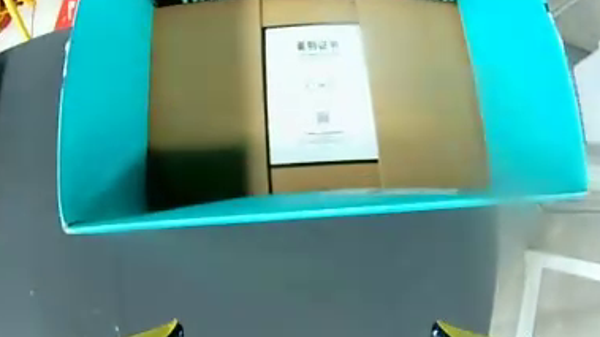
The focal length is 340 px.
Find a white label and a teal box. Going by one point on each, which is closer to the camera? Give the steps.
White label: pixel (315, 89), depth ≈ 34.7 cm
Teal box: pixel (279, 214), depth ≈ 19.7 cm
Compare the depths: 19.7 < 34.7
Closer: teal box
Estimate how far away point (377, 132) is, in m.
0.346
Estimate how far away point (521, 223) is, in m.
0.458
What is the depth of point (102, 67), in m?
0.239
